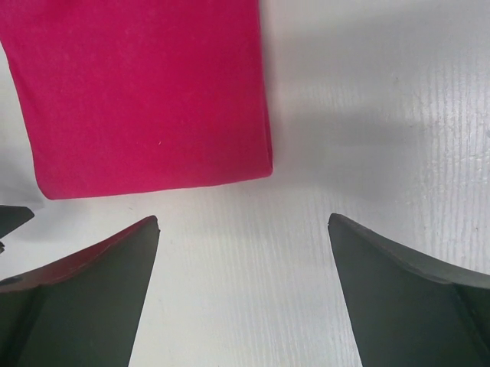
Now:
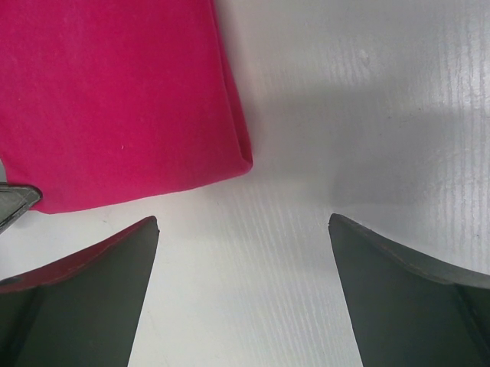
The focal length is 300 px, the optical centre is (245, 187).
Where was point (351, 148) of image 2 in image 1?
[375, 151]
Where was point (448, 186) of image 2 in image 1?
[453, 187]
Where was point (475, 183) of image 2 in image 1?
[475, 185]
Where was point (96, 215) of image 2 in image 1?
[120, 203]
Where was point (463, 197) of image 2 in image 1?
[465, 197]
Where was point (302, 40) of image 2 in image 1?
[343, 59]
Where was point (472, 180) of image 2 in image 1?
[473, 182]
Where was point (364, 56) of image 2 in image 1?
[393, 77]
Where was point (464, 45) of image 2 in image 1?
[472, 75]
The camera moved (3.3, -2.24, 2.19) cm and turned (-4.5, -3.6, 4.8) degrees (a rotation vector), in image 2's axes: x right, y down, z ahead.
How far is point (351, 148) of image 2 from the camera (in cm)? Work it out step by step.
In image 1: (375, 151)
Lens distortion: small
Corrected for the turn = (375, 151) rotated by (4.5, 3.6, -4.8) degrees = (395, 113)
Parallax in x = 395 - 351 = 44 px
Pixels from centre = 395 - 245 = 150 px
Depth = (focal length * move right - pixels from centre * move ahead) / parallax = (300 * 3.3 - 150 * 2.19) / 44 = (990 - 328.5) / 44 = 661.5 / 44 = 15.0 cm
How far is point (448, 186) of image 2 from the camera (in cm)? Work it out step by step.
In image 1: (453, 187)
Lens distortion: small
Corrected for the turn = (453, 187) rotated by (4.5, 3.6, -4.8) degrees = (482, 144)
Parallax in y = 144 - 186 = -42 px
Pixels from centre = 144 - 187 = -43 px
Depth = (focal length * move down - pixels from centre * move ahead) / parallax = (300 * (-2.24) - (-43) * 2.19) / (-42) = (-672 - (-94.17)) / (-42) = -577.83 / (-42) = 13.8 cm
